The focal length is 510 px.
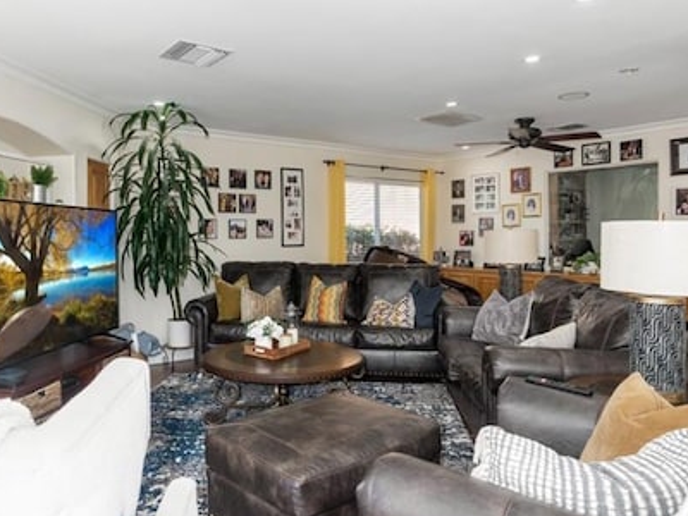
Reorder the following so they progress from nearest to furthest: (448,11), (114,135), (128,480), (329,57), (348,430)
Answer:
(128,480)
(348,430)
(448,11)
(329,57)
(114,135)

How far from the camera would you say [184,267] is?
14.6ft

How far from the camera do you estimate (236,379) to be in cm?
306

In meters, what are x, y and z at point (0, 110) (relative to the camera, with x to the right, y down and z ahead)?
(-2.24, -0.96, 3.08)

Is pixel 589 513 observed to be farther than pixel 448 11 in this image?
No

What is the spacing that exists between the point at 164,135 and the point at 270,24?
1932 millimetres

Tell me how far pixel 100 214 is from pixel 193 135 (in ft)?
6.07

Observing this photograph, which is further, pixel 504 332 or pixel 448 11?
pixel 504 332

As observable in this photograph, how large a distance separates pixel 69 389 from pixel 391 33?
3.07 meters

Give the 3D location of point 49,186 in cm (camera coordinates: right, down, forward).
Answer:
(-241, -58, 392)

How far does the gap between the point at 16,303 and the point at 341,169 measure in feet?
14.4

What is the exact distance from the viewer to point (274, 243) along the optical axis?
611 cm

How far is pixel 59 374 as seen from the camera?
2954 millimetres

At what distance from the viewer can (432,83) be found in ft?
12.9

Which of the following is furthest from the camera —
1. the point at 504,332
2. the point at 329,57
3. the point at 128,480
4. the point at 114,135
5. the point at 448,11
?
the point at 114,135

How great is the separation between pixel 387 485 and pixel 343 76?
303cm

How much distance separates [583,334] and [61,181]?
3.96 meters

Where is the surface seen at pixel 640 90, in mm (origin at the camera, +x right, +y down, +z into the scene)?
(2318, -1337, 4360)

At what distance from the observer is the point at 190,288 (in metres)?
5.33

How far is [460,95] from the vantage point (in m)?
4.32

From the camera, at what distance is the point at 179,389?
410 centimetres

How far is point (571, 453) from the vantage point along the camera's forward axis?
196cm

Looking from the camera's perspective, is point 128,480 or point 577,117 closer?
point 128,480
